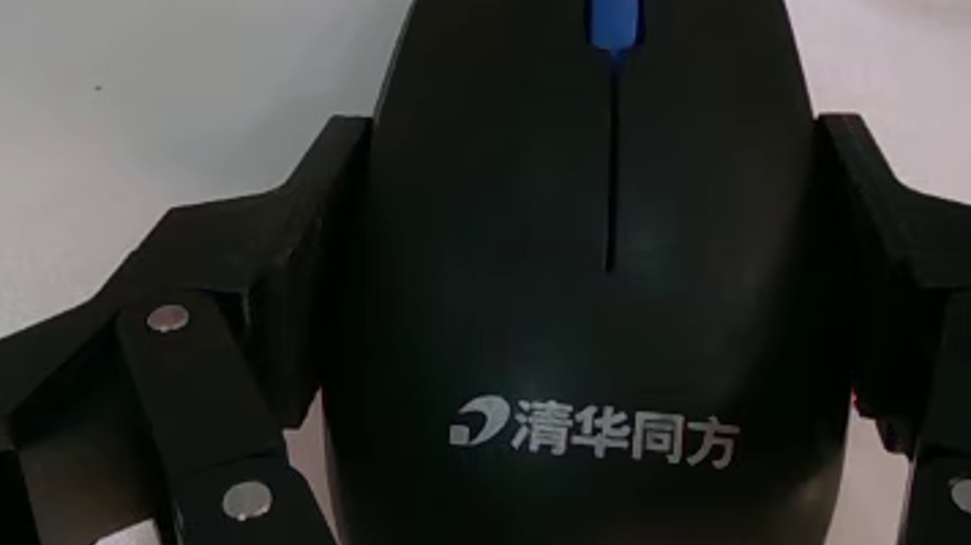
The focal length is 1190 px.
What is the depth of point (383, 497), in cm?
12.5
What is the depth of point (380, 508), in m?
0.125
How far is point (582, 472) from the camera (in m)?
0.119
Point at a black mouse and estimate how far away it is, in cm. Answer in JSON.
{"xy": [585, 374], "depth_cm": 12.3}
